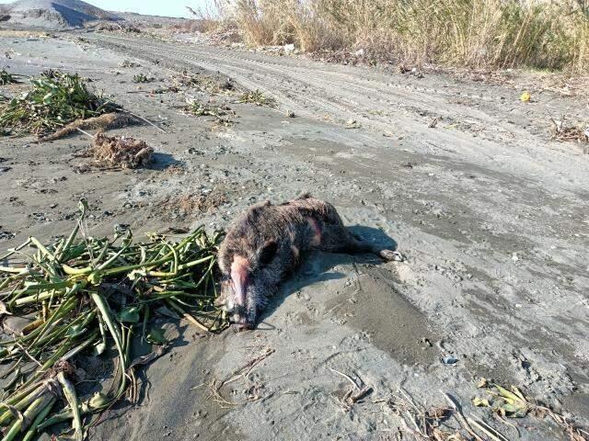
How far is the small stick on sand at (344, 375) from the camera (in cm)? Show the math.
Edges: (330, 367), (358, 390)
True span ≈ 21.5 cm
Apparent span = √((358 − 330)² + (390 − 367)²) = 36 px
Focal length ≈ 460 px
Depth = focal length × true span ÷ apparent span = 460 × 21.5 ÷ 36 = 274.7 cm
